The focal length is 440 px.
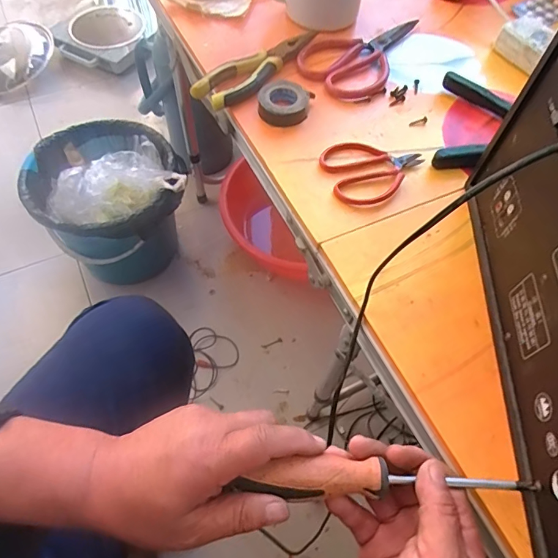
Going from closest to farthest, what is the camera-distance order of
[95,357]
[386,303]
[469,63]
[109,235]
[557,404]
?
[557,404], [386,303], [95,357], [469,63], [109,235]

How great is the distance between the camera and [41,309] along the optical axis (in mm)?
943

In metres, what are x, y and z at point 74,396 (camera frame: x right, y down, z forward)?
(-0.203, 0.117, 0.439)

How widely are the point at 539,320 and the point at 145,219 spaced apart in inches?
26.69

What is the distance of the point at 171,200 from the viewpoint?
0.820 m

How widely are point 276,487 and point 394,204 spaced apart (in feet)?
0.894

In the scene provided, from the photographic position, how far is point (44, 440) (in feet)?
0.945

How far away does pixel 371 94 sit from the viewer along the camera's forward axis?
0.502 meters

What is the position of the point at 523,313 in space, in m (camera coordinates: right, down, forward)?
(0.180, 0.025, 0.325)

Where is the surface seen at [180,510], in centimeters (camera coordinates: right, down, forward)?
(-5.9, 13.8, 26.2)

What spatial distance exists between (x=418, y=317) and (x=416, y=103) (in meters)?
0.270

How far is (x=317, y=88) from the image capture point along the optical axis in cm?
50.2

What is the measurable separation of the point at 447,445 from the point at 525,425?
0.055m

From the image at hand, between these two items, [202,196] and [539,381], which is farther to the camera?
[202,196]

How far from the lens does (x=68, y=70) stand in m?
1.325

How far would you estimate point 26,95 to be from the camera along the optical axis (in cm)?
131.7

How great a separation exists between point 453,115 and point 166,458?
1.478 ft

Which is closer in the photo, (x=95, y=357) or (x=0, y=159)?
(x=95, y=357)

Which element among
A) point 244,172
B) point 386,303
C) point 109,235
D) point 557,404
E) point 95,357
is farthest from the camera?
point 244,172

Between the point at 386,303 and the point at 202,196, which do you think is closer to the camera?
the point at 386,303

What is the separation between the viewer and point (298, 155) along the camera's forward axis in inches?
17.99

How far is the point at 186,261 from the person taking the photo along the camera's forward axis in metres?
1.018

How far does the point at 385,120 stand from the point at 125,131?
597 millimetres
